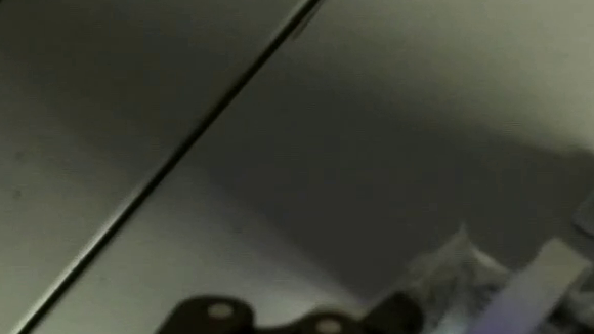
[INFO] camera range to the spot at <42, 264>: 8.1 in
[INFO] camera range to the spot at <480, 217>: 7.0 in
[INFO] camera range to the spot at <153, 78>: 8.5 in
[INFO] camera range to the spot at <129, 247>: 7.9 in
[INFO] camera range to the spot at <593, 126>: 7.0 in
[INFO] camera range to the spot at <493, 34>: 7.5 in
